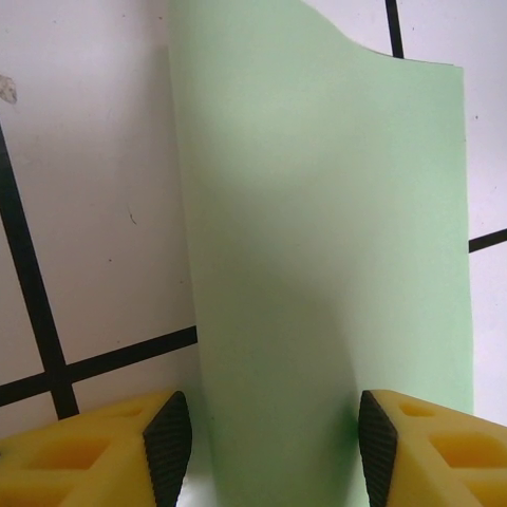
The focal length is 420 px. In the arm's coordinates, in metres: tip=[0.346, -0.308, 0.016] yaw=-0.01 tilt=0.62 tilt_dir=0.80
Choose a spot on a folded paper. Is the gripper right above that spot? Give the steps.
Folded paper: pixel (320, 265)
Going straight down, the gripper lands at: (271, 407)
Offset right in the picture ~ 0.015 m
Offset up in the picture ~ 0.032 m
Picture right, in the arm's axes = (cos(yaw), sin(yaw)) = (cos(-0.01), sin(-0.01)) = (1.000, -0.010)
Picture up, in the arm's axes = (-sin(yaw), cos(yaw)) = (0.010, 1.000)
Move = offset right * picture right + offset up * picture up = 0.015 * (1.000, -0.010) + 0.032 * (0.010, 1.000) = (0.015, 0.032) m
Goal = tip + move = (0.346, -0.308) + (0.015, 0.032) = (0.361, -0.276) m
Length of the move = sqrt(0.015**2 + 0.032**2) = 0.035 m
Lined up (within 0.02 m)? 0.035 >= 0.02, so no
